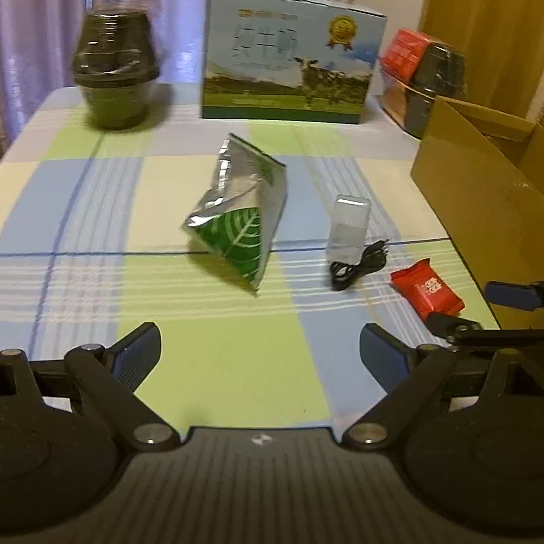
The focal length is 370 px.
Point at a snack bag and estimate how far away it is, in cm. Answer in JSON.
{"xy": [236, 216], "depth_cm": 31.8}
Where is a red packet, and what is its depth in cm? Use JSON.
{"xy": [419, 284], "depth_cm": 31.5}
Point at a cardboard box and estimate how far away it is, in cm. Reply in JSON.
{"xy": [523, 211], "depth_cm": 27.6}
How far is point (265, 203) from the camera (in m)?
0.345
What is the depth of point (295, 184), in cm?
43.9
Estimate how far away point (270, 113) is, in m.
0.557
